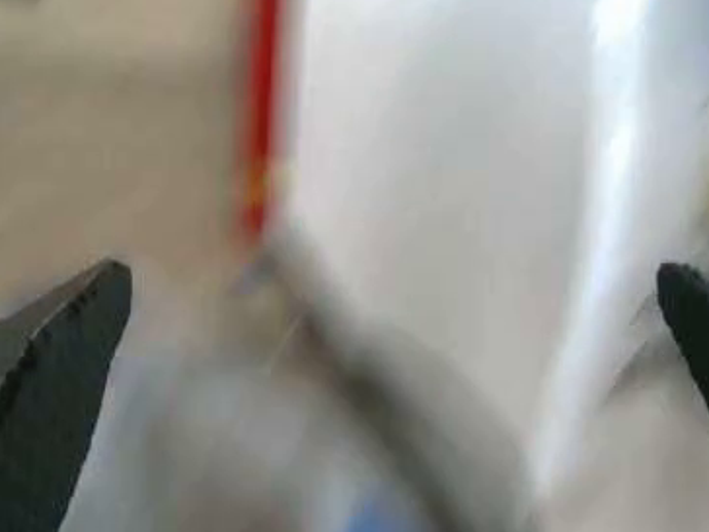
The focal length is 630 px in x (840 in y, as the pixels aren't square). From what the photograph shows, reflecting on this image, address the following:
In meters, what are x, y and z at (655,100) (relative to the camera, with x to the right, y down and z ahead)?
(0.151, -0.062, 0.322)

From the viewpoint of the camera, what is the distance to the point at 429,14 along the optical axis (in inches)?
25.93

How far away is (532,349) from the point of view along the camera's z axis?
0.558 m

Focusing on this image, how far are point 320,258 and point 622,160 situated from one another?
62.9cm

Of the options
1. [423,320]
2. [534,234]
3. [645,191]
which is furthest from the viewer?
[423,320]

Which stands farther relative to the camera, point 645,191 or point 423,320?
point 423,320

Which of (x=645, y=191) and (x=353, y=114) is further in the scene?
(x=353, y=114)

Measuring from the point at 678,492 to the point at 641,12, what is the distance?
248mm

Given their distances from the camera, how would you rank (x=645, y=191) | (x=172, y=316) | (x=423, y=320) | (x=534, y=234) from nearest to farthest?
(x=645, y=191) → (x=534, y=234) → (x=423, y=320) → (x=172, y=316)

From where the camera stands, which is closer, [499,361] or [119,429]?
[499,361]

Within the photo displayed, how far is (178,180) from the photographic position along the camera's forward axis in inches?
53.52

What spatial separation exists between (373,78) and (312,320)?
0.320 m

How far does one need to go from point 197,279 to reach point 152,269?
0.077 m

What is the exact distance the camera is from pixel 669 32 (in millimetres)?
315

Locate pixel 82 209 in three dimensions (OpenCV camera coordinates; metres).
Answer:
(-0.519, -0.081, 1.177)

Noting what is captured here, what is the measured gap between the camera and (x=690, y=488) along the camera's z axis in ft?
1.371

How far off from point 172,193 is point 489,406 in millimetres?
882

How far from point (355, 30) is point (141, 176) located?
719 millimetres

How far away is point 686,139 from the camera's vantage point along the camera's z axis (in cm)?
33.1

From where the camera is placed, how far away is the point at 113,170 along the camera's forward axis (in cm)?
133.7

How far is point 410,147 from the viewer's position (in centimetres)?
70.2

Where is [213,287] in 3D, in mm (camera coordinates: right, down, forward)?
(-238, 27, 1049)

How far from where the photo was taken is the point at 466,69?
0.611 metres
